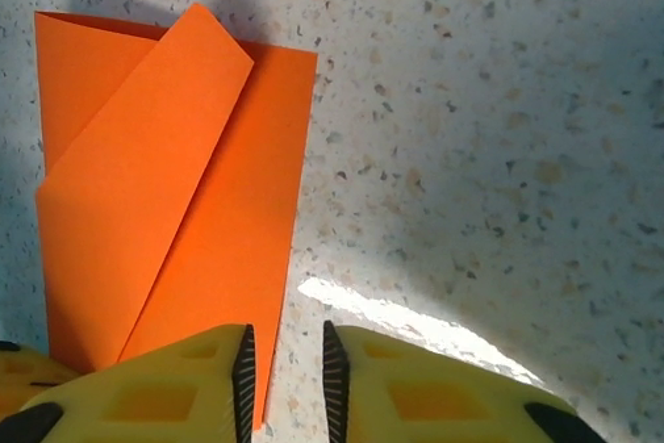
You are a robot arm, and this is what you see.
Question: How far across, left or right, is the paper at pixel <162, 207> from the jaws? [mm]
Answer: Left 35 mm.

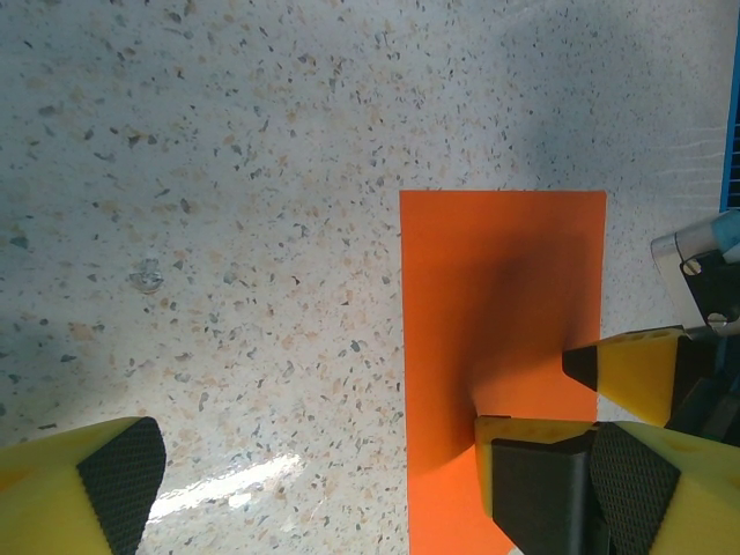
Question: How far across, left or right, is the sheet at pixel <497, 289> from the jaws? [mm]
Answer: Right 58 mm.

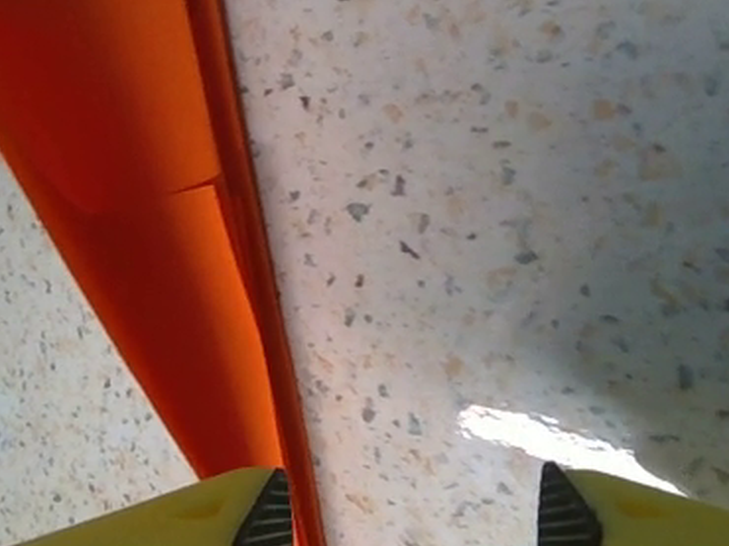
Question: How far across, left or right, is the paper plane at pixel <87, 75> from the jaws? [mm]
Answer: Left 70 mm.

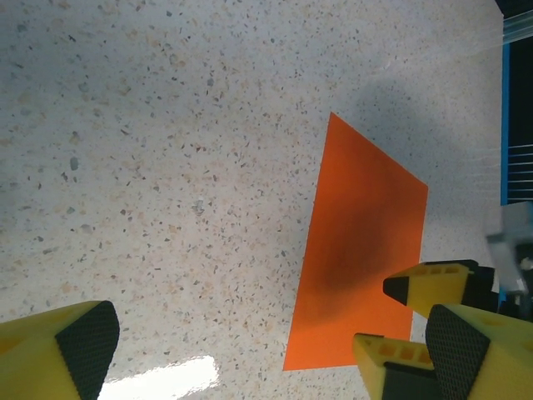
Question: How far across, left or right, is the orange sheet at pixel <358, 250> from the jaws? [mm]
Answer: Right 76 mm.

